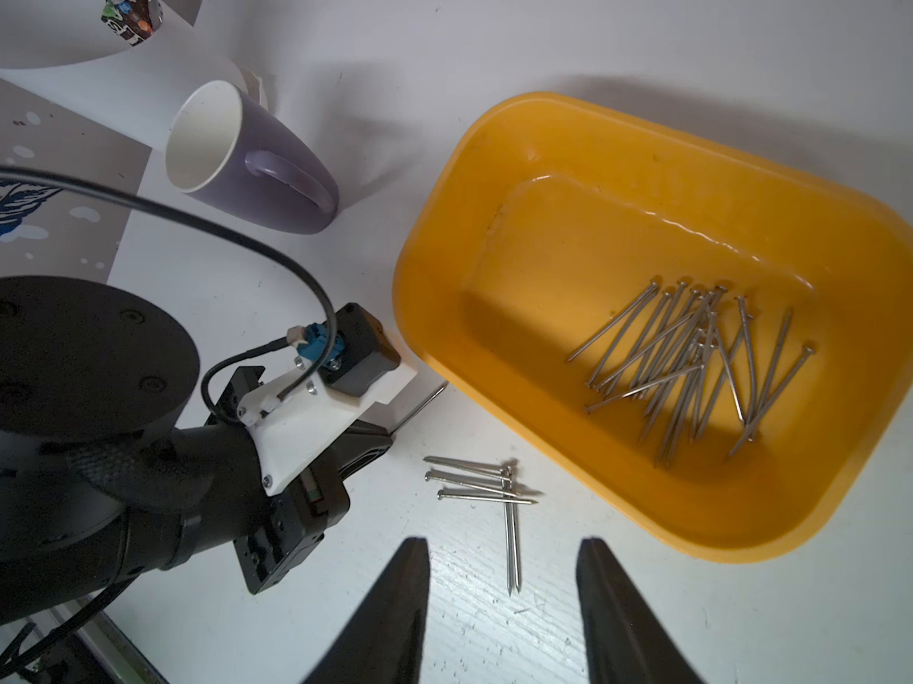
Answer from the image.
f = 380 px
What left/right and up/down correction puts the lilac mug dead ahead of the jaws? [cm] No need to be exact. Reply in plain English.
The gripper is lined up with the lilac mug once it moves 18 centimeters left and 7 centimeters up.

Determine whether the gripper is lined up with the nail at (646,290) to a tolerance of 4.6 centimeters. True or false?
False

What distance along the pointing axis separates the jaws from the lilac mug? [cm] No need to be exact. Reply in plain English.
Only counting the approach direction, the lilac mug is forward of the fingertip plane by 22 centimeters.

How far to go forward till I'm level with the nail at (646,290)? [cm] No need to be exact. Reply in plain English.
The approach-axis offset between the TCP and the nail at (646,290) is 17 centimeters.

